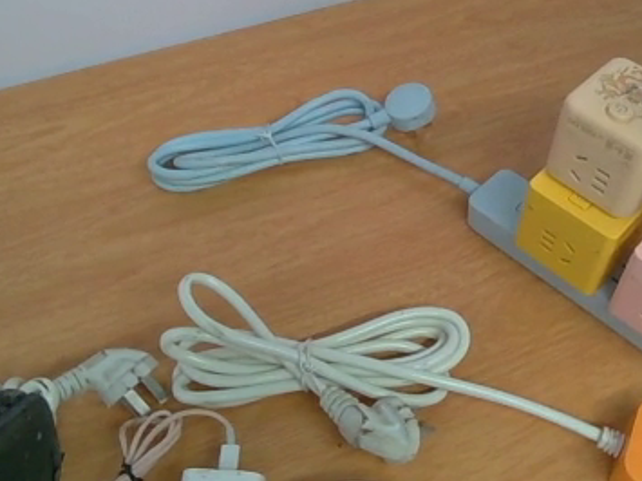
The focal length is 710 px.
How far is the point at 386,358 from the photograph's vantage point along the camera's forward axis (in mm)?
430

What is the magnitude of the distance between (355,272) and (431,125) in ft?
0.49

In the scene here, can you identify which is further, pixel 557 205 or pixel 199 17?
pixel 199 17

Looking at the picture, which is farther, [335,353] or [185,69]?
[185,69]

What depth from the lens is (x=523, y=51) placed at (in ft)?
1.95

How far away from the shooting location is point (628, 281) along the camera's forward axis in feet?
1.24

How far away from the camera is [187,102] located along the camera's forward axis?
581 mm

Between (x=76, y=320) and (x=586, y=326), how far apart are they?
0.32 metres

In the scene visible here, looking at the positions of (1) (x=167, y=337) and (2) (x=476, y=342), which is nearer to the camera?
(1) (x=167, y=337)

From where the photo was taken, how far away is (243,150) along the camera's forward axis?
52.3cm

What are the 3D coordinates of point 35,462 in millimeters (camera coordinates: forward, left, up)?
(96, 36, -28)

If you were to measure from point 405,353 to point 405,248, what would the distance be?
0.08 meters

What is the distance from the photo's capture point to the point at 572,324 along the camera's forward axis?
436 mm

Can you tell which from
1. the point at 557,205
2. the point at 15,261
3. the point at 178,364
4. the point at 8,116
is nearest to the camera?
the point at 557,205

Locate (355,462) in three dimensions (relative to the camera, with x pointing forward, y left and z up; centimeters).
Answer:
(39.6, -2.0, -12.0)

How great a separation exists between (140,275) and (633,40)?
1.506ft

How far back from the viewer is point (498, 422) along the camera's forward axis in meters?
0.40

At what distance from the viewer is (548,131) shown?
1.759 ft

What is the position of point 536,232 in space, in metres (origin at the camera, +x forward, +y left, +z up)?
(0.415, -0.129, 0.005)

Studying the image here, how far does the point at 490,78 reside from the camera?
22.70 inches

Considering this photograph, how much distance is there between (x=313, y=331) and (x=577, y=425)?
0.537ft

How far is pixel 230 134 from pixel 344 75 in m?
0.12

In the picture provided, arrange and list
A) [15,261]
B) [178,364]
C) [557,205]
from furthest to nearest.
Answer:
[15,261] > [178,364] > [557,205]
